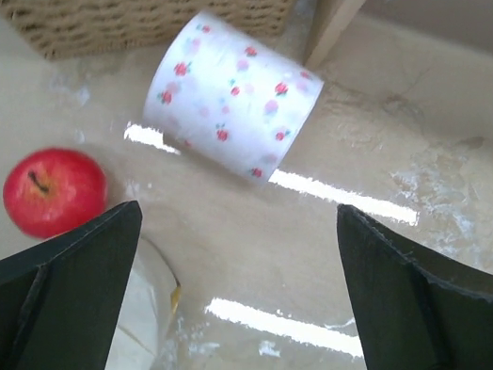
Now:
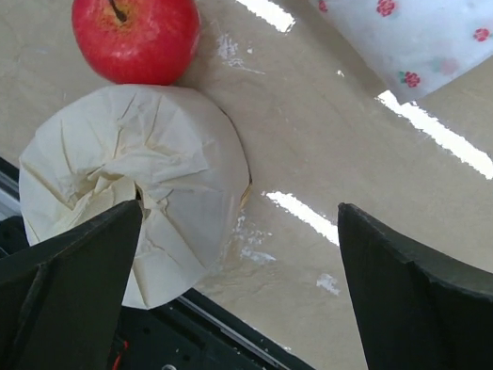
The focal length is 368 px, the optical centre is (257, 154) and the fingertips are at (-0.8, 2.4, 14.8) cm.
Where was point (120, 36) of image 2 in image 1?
[47, 203]
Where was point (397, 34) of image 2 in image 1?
[236, 149]
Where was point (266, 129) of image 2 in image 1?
[179, 238]
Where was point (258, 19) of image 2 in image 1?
[149, 161]
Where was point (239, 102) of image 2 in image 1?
[152, 225]
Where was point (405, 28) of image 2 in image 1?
[239, 144]
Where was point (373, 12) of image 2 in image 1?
[217, 140]
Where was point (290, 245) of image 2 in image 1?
[227, 327]
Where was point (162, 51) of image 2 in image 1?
[81, 205]
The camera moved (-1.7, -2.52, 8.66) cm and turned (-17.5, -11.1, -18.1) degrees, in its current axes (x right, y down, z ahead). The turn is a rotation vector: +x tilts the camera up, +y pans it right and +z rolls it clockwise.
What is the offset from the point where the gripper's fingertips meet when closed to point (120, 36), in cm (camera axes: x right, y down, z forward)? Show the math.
Same point in image 1: (47, 203)
Lens distortion: small, but there's too little parallax to triangulate reliably
Depth: about 21.1 cm
Right of the camera = (x - centre x) * depth / focal length = (120 - 257) * 21.1 / 368 = -7.9 cm
Down from the camera = (y - centre y) * depth / focal length = (36 - 154) * 21.1 / 368 = -6.8 cm
Offset = (right, down, depth) - fingertips = (-7.9, -6.8, 21.1) - (-0.8, 2.4, 14.8) = (-7.1, -9.2, 6.3) cm
If I closed now, would that point be between the fingertips? no
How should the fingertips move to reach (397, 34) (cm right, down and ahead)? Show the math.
Same point in image 1: (236, 149)
Lens distortion: small
With the camera's turn undone = (236, 149) rotated by (17.5, 11.1, 18.1) degrees = (329, 38)
Disparity in x = 329 - 397 = -68 px
Pixels from centre = 329 - 257 = 72 px
Depth = (focal length * move right - pixels from centre * move ahead) / disparity = (368 * (-1.7) - 72 * 8.66) / (-68) = (-625.6 - 623.52) / (-68) = -1249.12 / (-68) = 18.4 cm
Right of the camera = (x - centre x) * depth / focal length = (397 - 257) * 18.4 / 368 = 7.0 cm
Down from the camera = (y - centre y) * depth / focal length = (34 - 154) * 18.4 / 368 = -6.0 cm
Offset = (right, down, depth) - fingertips = (7.0, -6.0, 18.4) - (-0.8, 2.4, 14.8) = (7.8, -8.4, 3.6) cm
If I closed now, would that point be between the fingertips? no
